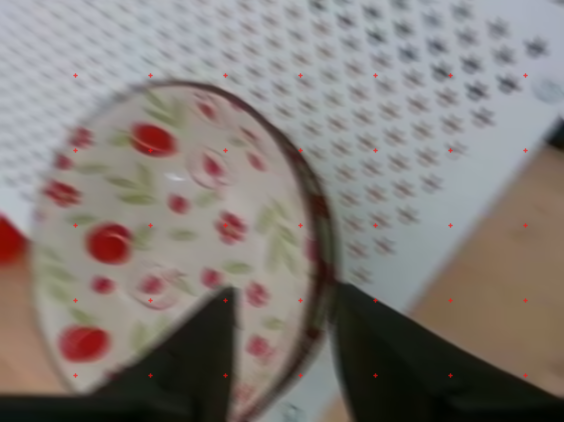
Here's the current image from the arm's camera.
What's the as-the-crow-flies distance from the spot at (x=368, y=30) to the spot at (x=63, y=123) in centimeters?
17.6 cm
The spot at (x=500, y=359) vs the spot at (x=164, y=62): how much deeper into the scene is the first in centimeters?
8.2 cm
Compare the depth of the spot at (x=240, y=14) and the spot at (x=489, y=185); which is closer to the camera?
The spot at (x=489, y=185)
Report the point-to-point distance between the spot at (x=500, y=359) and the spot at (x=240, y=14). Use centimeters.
28.0 cm
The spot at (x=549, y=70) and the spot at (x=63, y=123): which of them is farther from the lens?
The spot at (x=63, y=123)
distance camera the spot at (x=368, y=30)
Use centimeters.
21.1 cm
